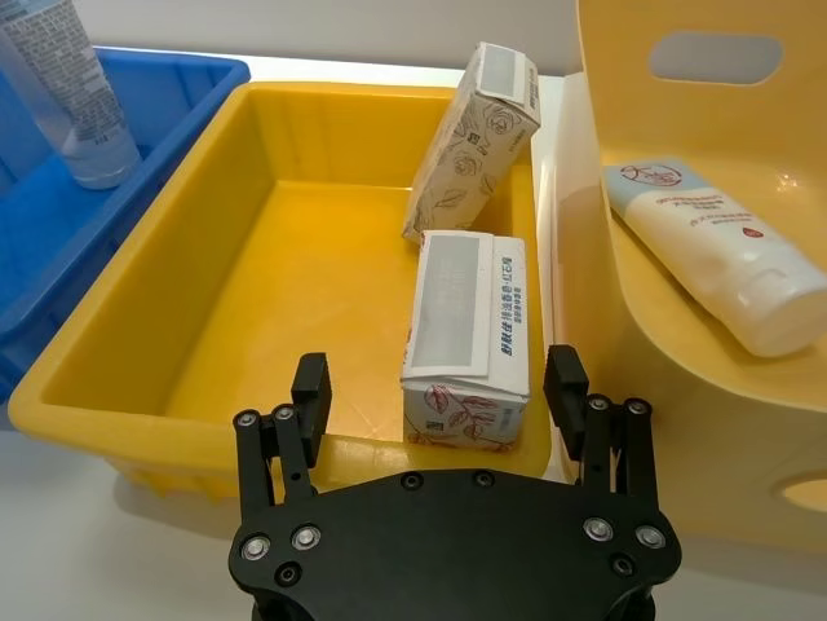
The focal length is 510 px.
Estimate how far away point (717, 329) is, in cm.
26.5
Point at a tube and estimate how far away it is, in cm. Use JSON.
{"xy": [728, 258], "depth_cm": 24.4}
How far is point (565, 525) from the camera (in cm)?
10.7
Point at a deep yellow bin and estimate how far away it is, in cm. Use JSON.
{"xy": [268, 255], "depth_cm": 30.0}
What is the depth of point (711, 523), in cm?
19.1
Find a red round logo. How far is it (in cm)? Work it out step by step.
Pixel: (662, 175)
Edge pixels: (623, 175), (681, 175)
Size in pixels = 681 - 623 = 58 px
Real size: about 3.7 cm
Depth = focal length * real size / size in pixels = 510 * 3.7 / 58 = 32.5 cm
